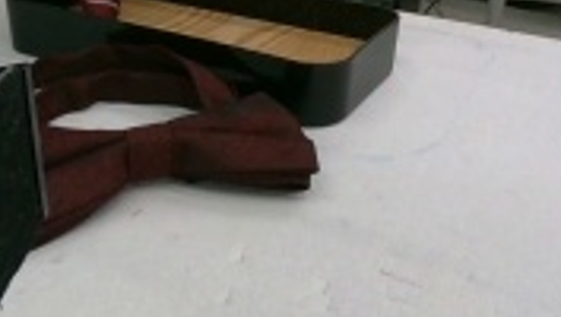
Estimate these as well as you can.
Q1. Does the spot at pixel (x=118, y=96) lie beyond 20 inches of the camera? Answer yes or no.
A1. No.

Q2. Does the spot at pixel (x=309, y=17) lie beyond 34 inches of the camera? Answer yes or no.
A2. No.

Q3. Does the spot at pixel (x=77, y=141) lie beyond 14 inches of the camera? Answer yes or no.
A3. No.

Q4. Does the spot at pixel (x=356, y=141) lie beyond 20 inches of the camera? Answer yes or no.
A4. No.

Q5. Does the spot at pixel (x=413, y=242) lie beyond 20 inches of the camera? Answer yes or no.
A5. No.

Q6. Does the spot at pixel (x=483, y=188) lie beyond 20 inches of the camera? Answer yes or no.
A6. No.

